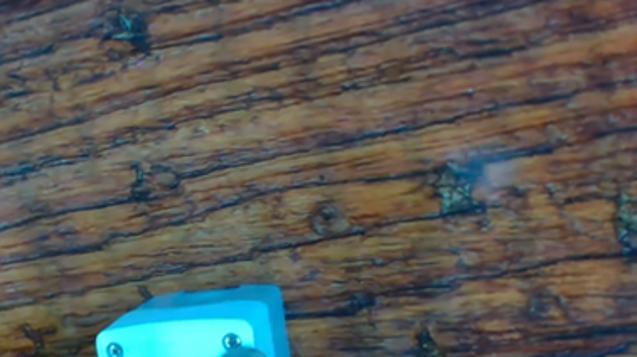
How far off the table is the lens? 37.0 centimeters
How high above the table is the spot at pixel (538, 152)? 0.0 centimeters
